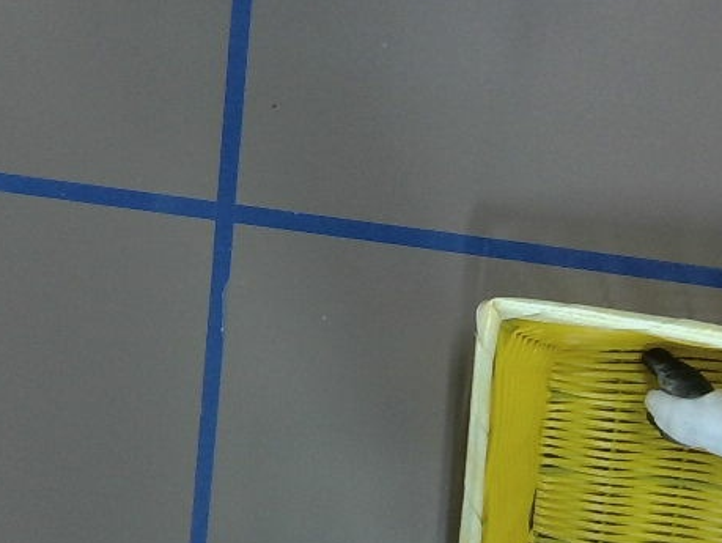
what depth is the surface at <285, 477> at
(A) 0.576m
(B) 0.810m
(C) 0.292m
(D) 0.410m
(D)
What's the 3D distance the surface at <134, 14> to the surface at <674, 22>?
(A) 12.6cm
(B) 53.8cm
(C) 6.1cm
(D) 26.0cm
(D)
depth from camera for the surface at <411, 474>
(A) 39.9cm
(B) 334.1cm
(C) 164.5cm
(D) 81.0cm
(A)
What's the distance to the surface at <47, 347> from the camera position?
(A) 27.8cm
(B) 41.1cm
(B)
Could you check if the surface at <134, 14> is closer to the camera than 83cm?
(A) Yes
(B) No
(A)
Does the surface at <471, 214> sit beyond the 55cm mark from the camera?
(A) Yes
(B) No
(B)
